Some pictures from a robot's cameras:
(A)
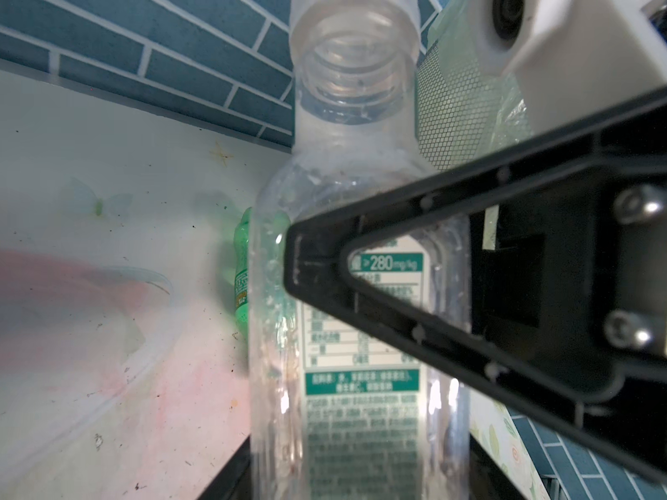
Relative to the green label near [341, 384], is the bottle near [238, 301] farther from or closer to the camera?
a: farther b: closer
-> a: farther
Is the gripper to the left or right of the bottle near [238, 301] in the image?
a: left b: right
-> b: right
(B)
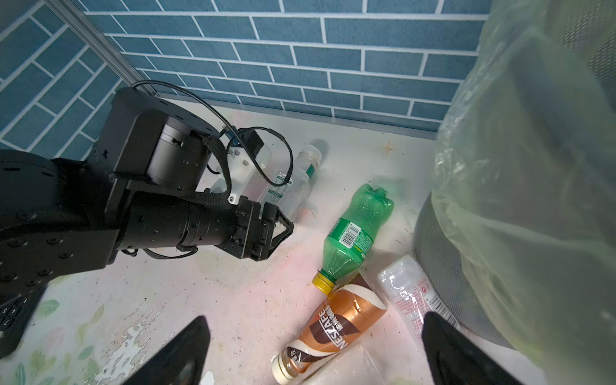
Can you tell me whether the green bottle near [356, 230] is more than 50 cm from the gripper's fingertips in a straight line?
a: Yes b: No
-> b: No
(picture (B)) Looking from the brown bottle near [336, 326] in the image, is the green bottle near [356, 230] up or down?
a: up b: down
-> a: up
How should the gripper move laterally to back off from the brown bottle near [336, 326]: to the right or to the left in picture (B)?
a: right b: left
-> b: left
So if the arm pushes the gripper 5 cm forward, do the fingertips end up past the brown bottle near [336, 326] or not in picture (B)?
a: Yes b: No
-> b: No
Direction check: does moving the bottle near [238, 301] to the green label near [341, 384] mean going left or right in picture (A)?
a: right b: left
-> a: right
